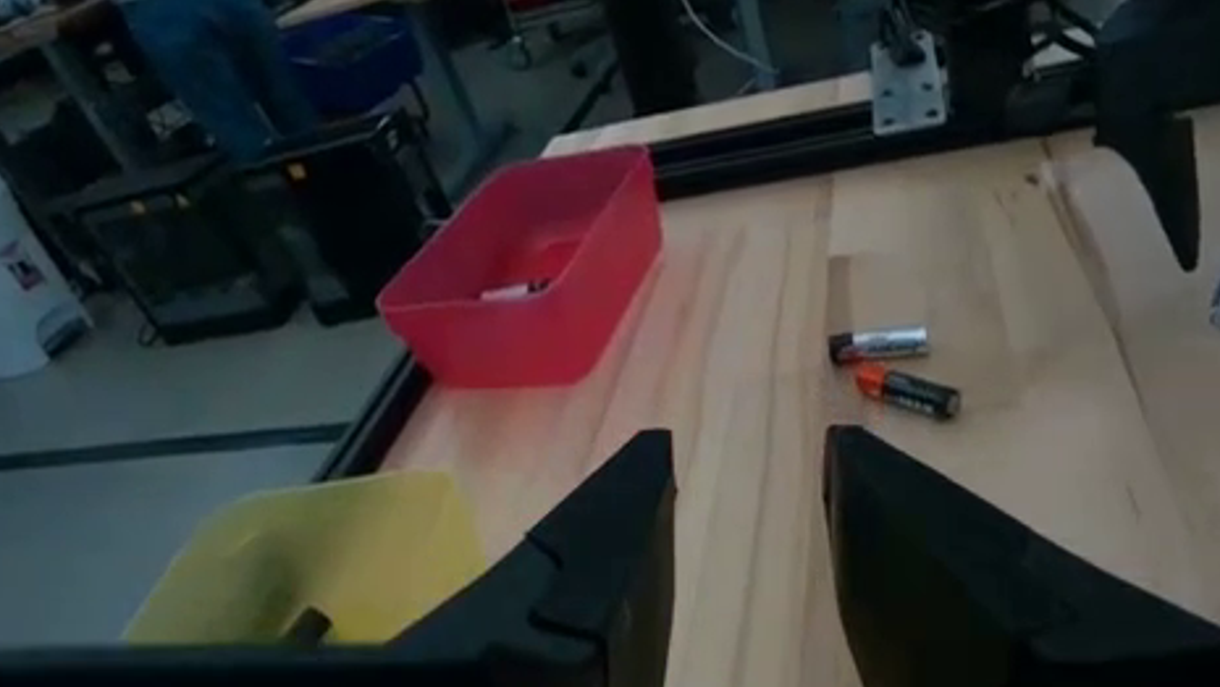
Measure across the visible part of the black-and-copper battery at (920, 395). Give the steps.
Real size ≈ 5.1 cm
Endpoints: (856, 374), (958, 408)
Apparent size = sqrt((958 - 856)^2 + (408 - 374)^2) = 108 px
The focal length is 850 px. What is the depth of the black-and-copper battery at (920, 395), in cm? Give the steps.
Distance from the camera = focal length * real size / apparent size = 850 * 5.1 / 108 = 40.1 cm
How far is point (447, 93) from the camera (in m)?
3.292
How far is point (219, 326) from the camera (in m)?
2.707
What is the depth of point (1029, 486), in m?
0.341
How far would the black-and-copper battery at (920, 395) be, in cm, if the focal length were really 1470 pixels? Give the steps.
Distance from the camera = focal length * real size / apparent size = 1470 * 5.1 / 108 = 69.4 cm
